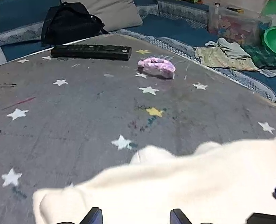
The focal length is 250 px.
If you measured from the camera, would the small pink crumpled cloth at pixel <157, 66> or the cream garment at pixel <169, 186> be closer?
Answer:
The cream garment.
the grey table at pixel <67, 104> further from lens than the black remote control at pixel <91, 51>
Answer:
No.
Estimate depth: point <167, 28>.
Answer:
~74 in.
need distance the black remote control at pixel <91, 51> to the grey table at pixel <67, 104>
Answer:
~7 in.
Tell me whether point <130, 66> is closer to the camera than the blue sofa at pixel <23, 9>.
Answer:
Yes.
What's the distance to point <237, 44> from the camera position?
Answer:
~58 in.
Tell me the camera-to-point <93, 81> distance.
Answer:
~16 in.
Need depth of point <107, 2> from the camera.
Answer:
~72 in.
